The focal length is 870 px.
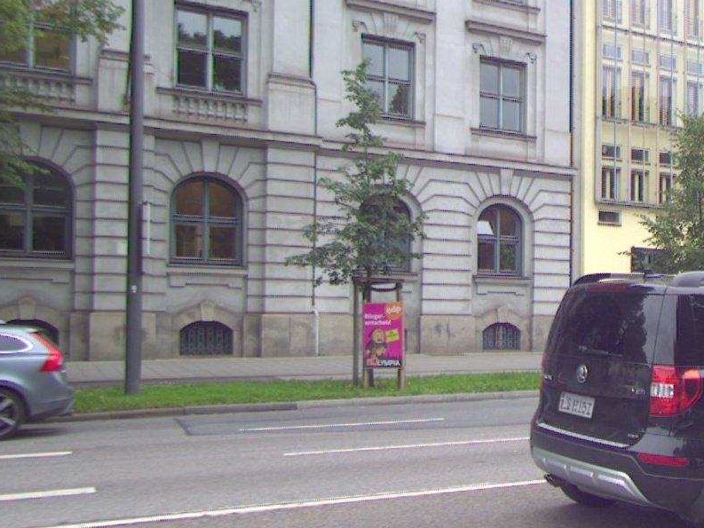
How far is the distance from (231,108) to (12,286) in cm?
703

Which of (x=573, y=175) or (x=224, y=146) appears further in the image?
(x=573, y=175)

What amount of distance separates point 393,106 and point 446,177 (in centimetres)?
412

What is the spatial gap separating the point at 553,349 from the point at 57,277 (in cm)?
2120

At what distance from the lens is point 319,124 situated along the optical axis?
2628cm

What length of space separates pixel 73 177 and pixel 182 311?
13.8ft

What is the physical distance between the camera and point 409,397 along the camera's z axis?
585 inches

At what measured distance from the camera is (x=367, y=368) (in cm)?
1763

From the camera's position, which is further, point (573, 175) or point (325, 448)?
point (573, 175)

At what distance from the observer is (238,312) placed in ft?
82.8

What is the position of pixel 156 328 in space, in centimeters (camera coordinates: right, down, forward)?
(-498, 167, 2442)

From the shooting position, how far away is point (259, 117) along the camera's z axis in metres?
25.6

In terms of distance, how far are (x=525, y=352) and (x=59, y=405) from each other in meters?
8.73

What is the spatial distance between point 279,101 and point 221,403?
12.6m

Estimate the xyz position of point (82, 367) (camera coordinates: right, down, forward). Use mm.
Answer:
(-3344, 1282, 11986)

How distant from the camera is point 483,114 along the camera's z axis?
3486 centimetres

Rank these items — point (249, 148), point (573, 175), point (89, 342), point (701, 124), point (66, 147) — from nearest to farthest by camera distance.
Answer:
point (89, 342) < point (701, 124) < point (66, 147) < point (249, 148) < point (573, 175)

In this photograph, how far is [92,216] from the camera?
23765 mm

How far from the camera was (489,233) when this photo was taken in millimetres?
28539

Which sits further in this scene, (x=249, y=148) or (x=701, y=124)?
(x=249, y=148)

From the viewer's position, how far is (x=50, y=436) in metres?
10.7

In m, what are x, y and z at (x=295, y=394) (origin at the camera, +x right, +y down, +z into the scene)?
(-0.92, 2.16, 15.37)

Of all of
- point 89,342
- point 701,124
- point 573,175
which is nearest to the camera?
point 89,342
